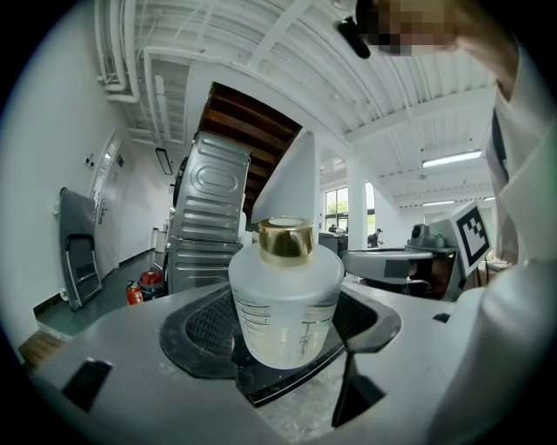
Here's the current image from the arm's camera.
Query: Looking at this photo, what's the depth of pixel (205, 123)? Answer in cm. Round it. Write numbers in words.
Result: one hundred twenty-eight centimetres
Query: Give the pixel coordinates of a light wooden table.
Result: no light wooden table in this image
Query: What's the depth of pixel (264, 139) in this frame? Answer in cm. Round it. Write numbers in words.
Result: one hundred sixty-three centimetres
Query: The frosted white bottle vs pixel (395, 156), which is nearer the lens?
Result: the frosted white bottle
